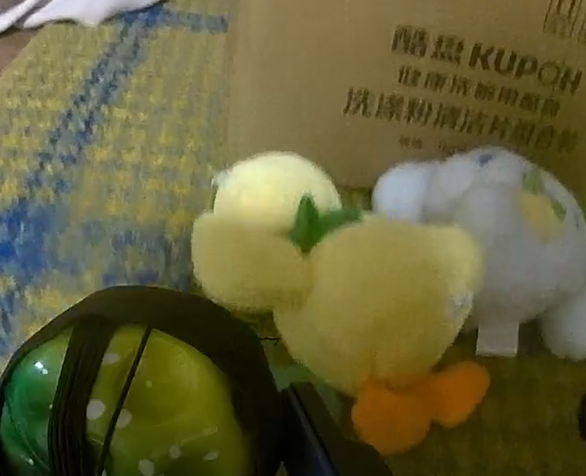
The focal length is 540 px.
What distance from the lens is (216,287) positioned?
173 millimetres

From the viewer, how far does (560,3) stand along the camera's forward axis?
0.212 metres

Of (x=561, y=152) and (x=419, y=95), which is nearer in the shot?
(x=419, y=95)

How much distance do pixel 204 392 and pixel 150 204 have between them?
186mm

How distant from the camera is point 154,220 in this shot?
0.253 m

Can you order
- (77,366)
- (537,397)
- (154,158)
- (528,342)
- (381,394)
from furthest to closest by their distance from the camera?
1. (154,158)
2. (528,342)
3. (537,397)
4. (381,394)
5. (77,366)

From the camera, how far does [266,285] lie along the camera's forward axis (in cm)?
17.4

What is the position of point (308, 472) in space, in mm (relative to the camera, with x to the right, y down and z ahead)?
(5, 42, 93)

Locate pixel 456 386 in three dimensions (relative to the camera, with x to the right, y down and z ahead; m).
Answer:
(0.063, 0.053, 0.190)

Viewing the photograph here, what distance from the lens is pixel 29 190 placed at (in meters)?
0.254

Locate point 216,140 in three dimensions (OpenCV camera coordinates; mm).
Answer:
(-43, -56, 305)

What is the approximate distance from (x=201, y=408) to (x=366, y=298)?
3.54 inches

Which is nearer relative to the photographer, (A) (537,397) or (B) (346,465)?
(B) (346,465)

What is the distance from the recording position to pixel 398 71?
9.39 inches

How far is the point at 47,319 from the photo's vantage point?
7.96 inches

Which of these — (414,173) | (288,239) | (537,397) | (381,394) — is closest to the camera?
(381,394)

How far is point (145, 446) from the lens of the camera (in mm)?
83

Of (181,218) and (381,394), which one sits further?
(181,218)

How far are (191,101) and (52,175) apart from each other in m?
0.108

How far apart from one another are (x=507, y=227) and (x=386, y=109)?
0.087 metres

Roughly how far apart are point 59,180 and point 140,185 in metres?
0.044

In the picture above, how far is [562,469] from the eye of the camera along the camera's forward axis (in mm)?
194
